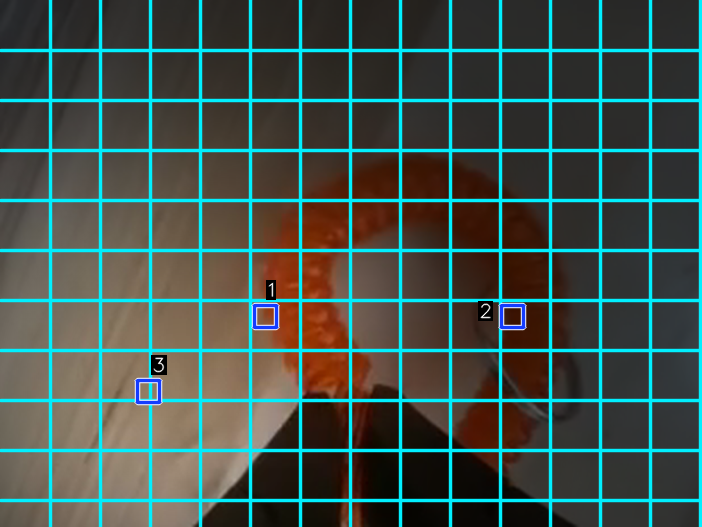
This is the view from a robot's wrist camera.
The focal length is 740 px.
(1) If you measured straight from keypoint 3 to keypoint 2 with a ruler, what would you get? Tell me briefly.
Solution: Around 0.059 m, point to point.
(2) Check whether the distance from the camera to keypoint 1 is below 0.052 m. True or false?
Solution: false
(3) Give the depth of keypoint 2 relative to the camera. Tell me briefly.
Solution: 0.120 m, roughly.
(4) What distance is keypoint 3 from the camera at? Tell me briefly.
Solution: Its depth is about 0.113 m.
